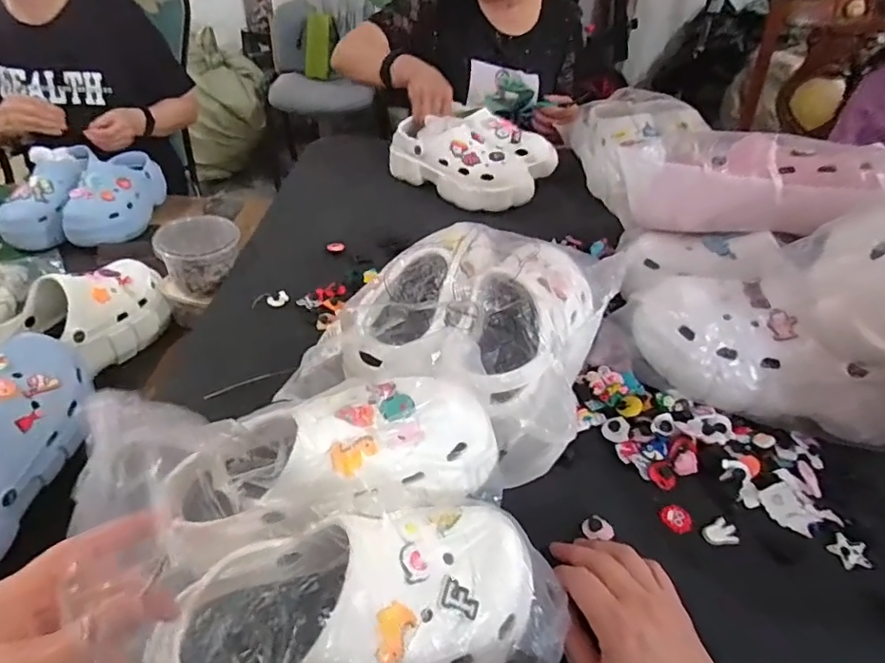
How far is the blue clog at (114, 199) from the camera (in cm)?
103.9
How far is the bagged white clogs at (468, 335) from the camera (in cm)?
56.7
